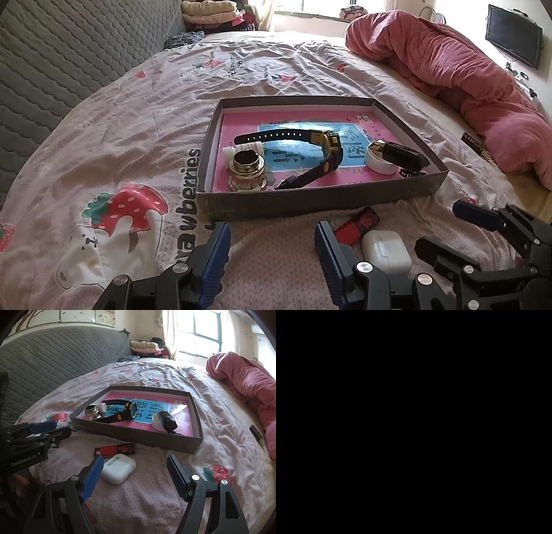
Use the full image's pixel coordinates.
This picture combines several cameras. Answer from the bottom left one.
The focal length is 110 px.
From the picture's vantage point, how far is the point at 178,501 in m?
0.113

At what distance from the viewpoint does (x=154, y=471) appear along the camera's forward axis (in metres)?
0.164

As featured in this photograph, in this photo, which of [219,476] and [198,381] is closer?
[219,476]

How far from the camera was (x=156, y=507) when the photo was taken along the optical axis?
0.362ft

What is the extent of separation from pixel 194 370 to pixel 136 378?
462 millimetres

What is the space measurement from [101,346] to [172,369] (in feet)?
2.793

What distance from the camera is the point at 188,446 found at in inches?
6.71

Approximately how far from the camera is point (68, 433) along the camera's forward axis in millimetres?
142

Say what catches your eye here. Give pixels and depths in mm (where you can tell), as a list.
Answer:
- small white bottle (102, 407): 271 mm
- shallow grey box (191, 446): 169 mm
- white earbud case (119, 471): 148 mm
- small dark packet (257, 434)
- white lid (156, 423): 217 mm

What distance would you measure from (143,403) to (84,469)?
0.870 ft

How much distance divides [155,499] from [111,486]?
0.067 meters

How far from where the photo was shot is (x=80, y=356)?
2.277 feet

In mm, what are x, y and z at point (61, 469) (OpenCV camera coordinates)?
(-148, 82, 160)

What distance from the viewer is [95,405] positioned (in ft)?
0.902

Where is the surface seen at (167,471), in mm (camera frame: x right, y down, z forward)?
(52, 71, 160)

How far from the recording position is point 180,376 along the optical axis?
570mm

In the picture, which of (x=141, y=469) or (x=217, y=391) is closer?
(x=141, y=469)

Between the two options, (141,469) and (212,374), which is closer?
(141,469)
